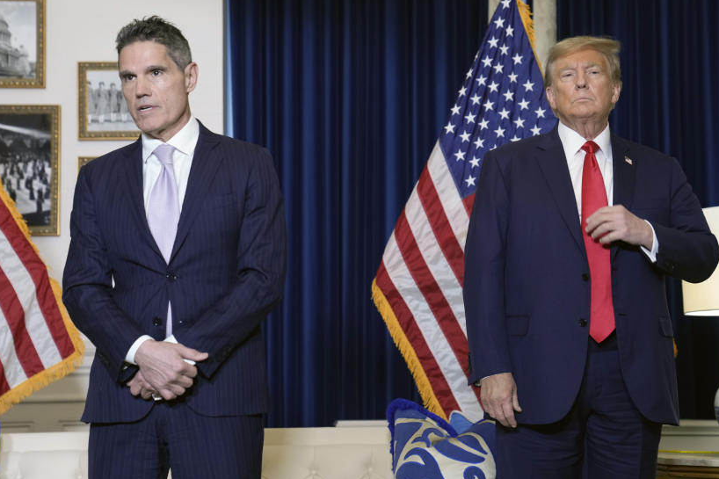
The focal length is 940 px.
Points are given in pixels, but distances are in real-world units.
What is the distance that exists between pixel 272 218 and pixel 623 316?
32.3 inches

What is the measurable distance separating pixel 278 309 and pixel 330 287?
277 millimetres

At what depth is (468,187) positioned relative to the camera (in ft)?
12.0

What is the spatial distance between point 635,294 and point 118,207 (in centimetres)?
118

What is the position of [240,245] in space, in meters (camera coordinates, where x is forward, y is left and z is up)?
(2.06, 0.26, -0.01)

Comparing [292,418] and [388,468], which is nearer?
[388,468]

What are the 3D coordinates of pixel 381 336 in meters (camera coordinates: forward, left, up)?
(4.52, -0.11, -0.46)

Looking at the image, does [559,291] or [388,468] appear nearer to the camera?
[559,291]

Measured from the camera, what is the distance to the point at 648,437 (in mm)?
2093

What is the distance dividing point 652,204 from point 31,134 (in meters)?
3.22

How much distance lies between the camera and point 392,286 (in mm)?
3555

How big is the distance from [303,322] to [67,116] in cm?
151

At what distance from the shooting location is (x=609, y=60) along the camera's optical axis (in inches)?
92.9

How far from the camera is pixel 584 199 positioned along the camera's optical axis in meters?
2.25

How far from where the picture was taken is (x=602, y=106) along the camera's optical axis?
2.31 meters

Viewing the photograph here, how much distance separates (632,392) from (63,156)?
3.26m

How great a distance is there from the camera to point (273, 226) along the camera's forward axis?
2082mm

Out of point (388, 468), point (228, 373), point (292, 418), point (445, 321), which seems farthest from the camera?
point (292, 418)

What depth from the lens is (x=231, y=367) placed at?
1968mm

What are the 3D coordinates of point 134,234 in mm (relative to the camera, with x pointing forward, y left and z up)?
(2016, 485, 11)

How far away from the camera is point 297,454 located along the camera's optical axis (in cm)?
295

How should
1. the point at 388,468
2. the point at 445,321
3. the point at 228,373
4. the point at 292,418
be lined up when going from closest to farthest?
the point at 228,373, the point at 388,468, the point at 445,321, the point at 292,418
